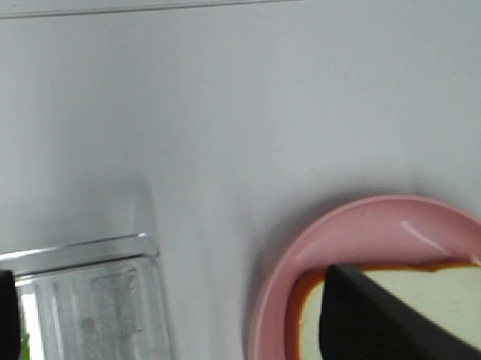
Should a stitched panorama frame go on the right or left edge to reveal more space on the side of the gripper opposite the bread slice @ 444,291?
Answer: Left
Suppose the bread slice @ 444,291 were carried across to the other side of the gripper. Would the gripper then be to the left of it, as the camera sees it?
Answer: No
